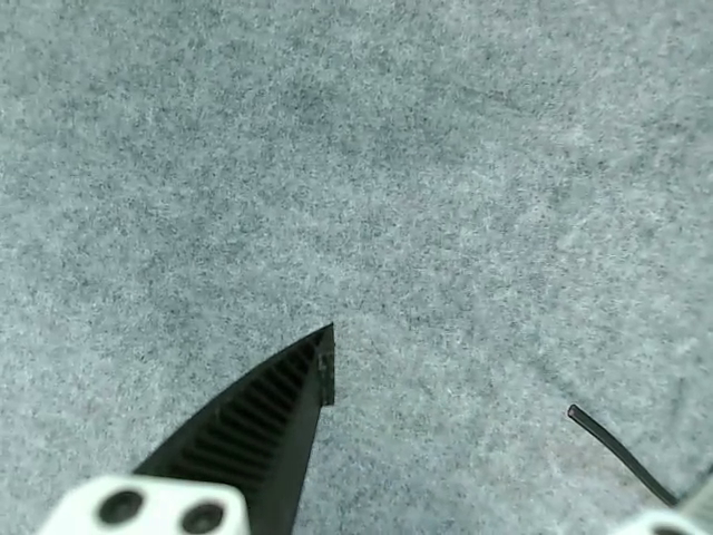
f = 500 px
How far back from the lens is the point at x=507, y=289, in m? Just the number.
0.20
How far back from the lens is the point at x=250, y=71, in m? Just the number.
0.21
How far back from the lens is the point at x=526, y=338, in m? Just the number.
0.20
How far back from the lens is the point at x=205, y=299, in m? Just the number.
0.22
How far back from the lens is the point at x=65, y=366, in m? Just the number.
0.23
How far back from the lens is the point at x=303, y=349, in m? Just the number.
0.13
